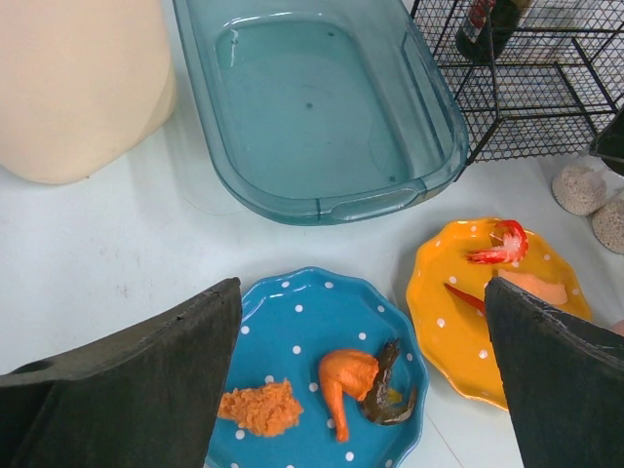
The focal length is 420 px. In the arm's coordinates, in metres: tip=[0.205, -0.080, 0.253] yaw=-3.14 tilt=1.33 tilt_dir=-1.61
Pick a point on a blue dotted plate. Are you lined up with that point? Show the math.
Blue dotted plate: at (316, 312)
Going straight down, the gripper lands at: (314, 378)
Offset right in the picture: about -0.002 m
Offset up in the picture: about 0.059 m
Picture right, in the arm's axes = (cos(yaw), sin(yaw)) = (cos(-3.14), sin(-3.14)) = (-1.000, -0.002)
Picture up, in the arm's axes = (-sin(yaw), cos(yaw)) = (0.002, -1.000)
Move = offset right * picture right + offset up * picture up = -0.002 * (-1.000, -0.002) + 0.059 * (0.002, -1.000) = (0.002, -0.059) m
Target = tip + move = (0.205, -0.080) + (0.002, -0.059) = (0.207, -0.139) m
Distance to move = sqrt(0.002^2 + (-0.059)^2) = 0.059 m
Lined up (within 0.02 m)? 0.059 >= 0.02, so no
